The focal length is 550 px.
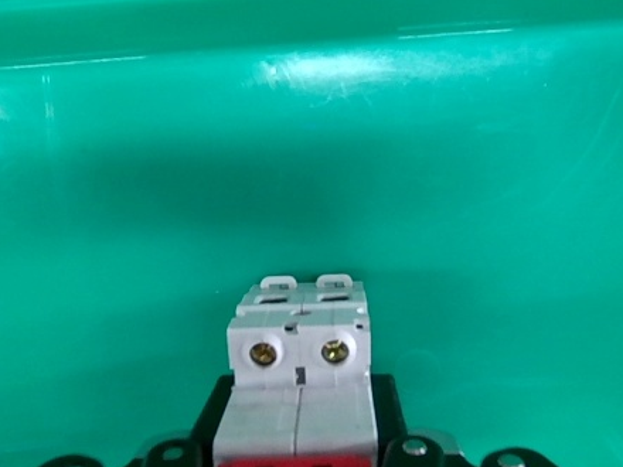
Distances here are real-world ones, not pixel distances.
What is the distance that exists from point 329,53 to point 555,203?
0.278 ft

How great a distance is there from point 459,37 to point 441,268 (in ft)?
0.23

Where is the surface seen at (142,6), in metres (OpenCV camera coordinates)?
(-0.043, -0.058, 0.139)

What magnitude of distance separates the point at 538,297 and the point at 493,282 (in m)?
0.02

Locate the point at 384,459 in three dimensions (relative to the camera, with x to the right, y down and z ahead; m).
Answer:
(0.016, 0.049, 0.122)

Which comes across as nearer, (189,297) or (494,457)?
(494,457)

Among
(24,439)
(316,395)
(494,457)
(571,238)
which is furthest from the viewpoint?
(24,439)

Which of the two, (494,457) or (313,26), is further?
(313,26)

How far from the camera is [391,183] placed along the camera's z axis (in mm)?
170

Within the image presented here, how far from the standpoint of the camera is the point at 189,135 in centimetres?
16.9

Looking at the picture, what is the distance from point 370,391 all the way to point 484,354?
0.201ft

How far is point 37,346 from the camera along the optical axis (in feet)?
0.61

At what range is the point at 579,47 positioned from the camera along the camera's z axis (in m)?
0.16

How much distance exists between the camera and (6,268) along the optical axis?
0.18m

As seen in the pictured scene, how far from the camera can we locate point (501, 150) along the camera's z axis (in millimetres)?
166

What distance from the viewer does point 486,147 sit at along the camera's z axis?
6.52 inches

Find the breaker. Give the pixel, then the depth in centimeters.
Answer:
(298,351), 14.1 centimeters

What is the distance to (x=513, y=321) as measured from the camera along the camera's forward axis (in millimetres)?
178
